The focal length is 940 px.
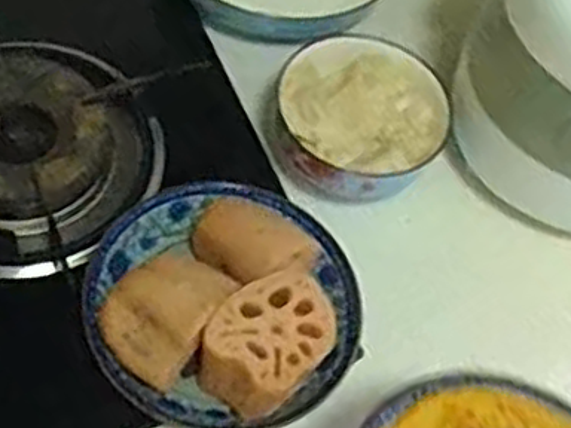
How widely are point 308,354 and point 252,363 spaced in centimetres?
3.5

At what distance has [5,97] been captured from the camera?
0.656m

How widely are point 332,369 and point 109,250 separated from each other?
0.161 meters

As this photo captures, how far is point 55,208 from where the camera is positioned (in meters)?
0.628

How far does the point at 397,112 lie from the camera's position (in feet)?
2.258

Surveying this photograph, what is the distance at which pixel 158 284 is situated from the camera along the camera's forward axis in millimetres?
546

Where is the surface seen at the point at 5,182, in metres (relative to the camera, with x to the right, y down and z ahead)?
(-0.185, -0.021, 0.606)

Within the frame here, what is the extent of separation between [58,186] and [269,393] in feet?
0.681

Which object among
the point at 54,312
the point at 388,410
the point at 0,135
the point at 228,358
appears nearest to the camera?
the point at 388,410

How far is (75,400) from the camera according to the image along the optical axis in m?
0.750

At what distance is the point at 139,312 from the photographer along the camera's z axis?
54.8cm

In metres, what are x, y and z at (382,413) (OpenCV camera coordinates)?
(0.049, 0.102, 0.485)

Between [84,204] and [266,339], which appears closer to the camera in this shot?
[266,339]

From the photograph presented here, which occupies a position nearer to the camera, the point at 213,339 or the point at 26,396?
the point at 213,339

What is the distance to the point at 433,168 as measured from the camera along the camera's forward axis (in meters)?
0.713

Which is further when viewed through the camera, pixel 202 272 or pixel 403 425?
pixel 202 272

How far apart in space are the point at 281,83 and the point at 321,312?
19.0cm

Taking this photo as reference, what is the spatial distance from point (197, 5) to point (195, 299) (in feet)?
0.953

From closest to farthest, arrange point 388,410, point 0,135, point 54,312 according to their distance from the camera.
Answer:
point 388,410 → point 0,135 → point 54,312

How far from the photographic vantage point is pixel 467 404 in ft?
1.662

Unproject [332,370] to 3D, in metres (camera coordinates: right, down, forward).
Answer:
(0.028, 0.097, 0.586)

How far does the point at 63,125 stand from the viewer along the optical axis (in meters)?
0.642

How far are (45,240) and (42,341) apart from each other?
0.137m
